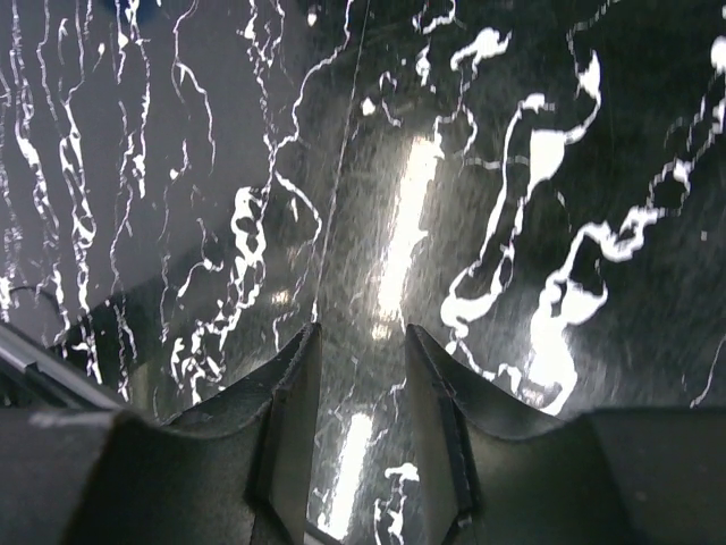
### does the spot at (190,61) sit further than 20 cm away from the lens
Yep.

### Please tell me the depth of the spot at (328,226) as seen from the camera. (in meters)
0.226 m, roughly.

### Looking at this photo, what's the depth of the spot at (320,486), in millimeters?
Looks like 277 mm.

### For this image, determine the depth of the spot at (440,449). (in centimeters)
8.2 cm.

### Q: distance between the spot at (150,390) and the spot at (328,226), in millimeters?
Best guess: 216 mm.

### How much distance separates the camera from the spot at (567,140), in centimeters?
16.7 cm or so.

